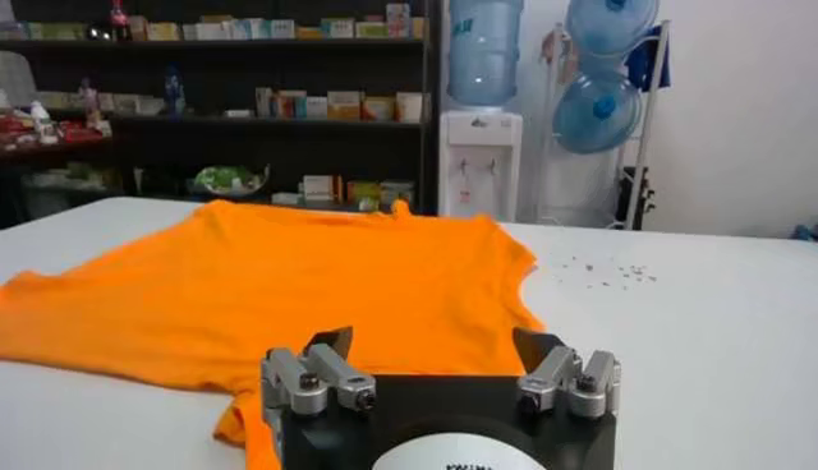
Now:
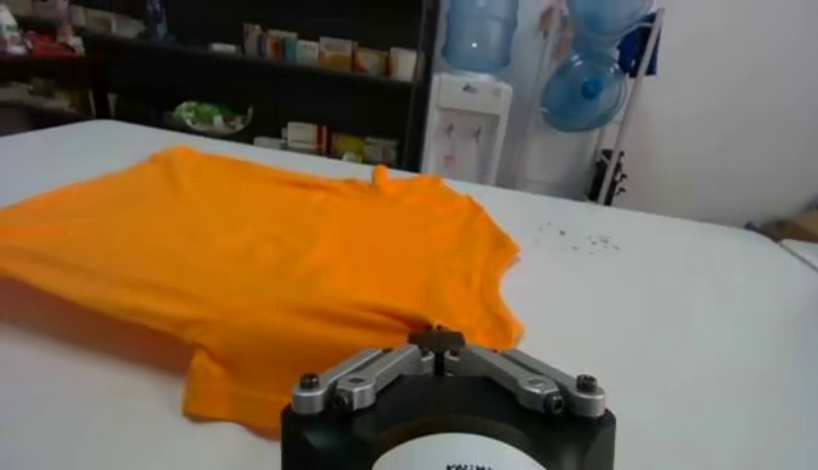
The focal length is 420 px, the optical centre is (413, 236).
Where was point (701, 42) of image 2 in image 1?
[712, 48]
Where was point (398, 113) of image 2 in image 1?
[410, 155]
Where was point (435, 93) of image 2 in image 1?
[444, 132]
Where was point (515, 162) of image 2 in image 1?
[534, 191]
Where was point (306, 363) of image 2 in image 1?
hidden
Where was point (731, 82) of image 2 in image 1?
[752, 83]
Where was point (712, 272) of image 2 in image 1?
[773, 294]
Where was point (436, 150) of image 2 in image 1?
[451, 187]
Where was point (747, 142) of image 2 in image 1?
[780, 142]
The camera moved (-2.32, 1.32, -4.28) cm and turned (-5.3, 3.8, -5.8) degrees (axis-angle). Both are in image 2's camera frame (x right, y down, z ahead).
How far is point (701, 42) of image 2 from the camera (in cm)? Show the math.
Same point in image 1: (712, 48)
Lens distortion: small
Corrected for the turn = (712, 48) rotated by (5.3, -3.8, 5.8) degrees = (702, 40)
Parallax in y = 40 - 42 = -2 px, too small to triangulate
Estimated depth ~ 168.3 cm
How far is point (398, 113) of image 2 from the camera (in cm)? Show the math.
Same point in image 1: (410, 155)
Lens distortion: small
Corrected for the turn = (410, 155) rotated by (5.3, -3.8, 5.8) degrees = (392, 112)
Parallax in x = 392 - 398 = -6 px, too small to triangulate
Estimated depth ~ 194.0 cm
